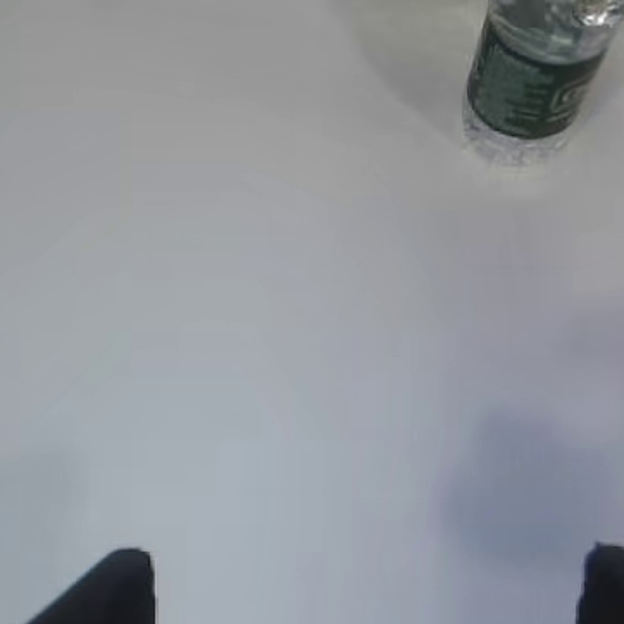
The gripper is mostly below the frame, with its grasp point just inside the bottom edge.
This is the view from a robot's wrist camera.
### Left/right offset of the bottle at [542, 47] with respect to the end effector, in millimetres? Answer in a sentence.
The left-right offset of the bottle at [542, 47] with respect to the end effector is 79 mm right.

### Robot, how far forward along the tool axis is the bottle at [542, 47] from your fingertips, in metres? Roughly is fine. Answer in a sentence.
In the gripper's forward direction, the gap from the tips to the bottle at [542, 47] measures 0.30 m.

